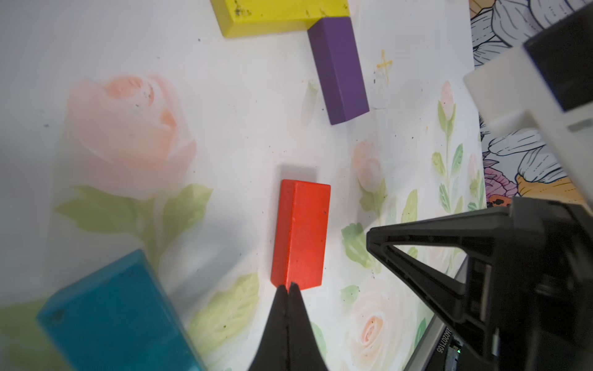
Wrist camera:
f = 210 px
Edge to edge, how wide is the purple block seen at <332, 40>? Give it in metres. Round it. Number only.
0.03
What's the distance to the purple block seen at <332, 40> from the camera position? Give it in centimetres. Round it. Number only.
13
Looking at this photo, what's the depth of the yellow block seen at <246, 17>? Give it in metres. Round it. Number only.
0.10
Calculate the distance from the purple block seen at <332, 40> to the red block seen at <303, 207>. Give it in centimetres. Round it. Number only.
10
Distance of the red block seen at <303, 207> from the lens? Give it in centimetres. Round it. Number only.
12
